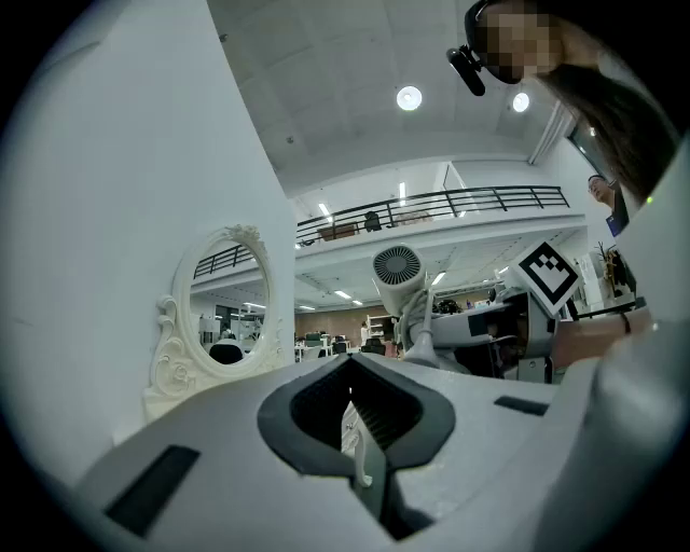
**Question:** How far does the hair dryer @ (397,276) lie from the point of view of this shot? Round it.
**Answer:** 18 cm

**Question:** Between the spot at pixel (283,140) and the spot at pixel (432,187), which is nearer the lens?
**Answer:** the spot at pixel (283,140)

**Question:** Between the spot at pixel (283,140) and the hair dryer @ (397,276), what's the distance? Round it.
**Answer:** 514 cm

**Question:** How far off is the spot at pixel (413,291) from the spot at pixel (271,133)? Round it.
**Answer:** 520 cm

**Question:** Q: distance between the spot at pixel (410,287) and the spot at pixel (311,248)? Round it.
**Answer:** 333 cm

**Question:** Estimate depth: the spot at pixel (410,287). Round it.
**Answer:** 18 cm

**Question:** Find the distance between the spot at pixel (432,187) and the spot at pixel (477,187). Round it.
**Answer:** 137 cm

